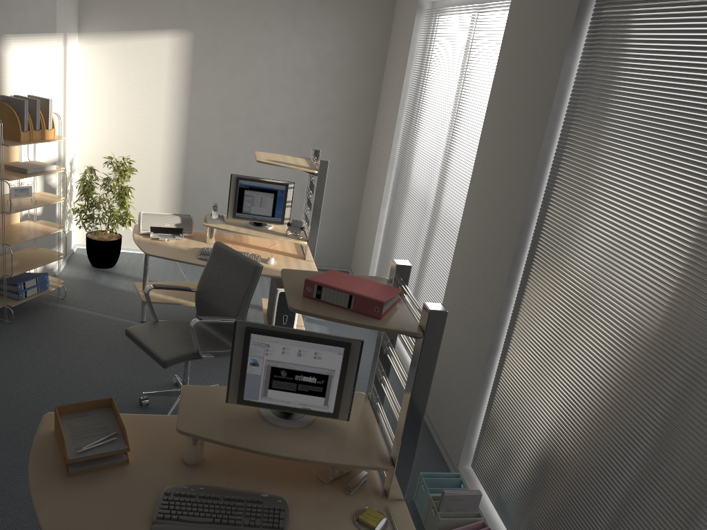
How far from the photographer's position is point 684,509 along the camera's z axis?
2.16 meters

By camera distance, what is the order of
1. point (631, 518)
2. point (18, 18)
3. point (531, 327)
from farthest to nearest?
1. point (18, 18)
2. point (531, 327)
3. point (631, 518)

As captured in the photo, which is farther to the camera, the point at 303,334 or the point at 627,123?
the point at 627,123

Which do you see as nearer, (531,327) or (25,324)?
(531,327)

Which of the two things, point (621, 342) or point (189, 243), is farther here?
point (189, 243)

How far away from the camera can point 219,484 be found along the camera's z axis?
237 cm

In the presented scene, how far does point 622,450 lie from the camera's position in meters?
2.50

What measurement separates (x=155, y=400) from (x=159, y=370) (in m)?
0.39

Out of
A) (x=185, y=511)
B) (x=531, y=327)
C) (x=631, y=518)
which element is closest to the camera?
(x=185, y=511)

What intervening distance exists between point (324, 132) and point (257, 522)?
16.2ft

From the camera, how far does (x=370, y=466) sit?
2.37 meters

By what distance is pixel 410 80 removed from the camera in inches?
225

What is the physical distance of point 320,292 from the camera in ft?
7.57

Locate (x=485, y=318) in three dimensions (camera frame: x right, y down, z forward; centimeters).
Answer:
(79, 32, 366)

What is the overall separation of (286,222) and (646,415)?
132 inches

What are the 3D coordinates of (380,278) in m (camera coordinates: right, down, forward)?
(0.12, 0.06, 2.67)

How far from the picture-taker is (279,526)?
2.18 meters

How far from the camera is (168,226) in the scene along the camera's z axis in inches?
197

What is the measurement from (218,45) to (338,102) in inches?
52.3

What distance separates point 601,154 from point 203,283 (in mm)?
2573

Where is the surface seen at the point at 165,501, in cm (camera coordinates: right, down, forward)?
(-68, 85, 221)

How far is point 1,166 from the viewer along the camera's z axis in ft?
14.3

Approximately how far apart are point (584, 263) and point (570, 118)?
0.77 m
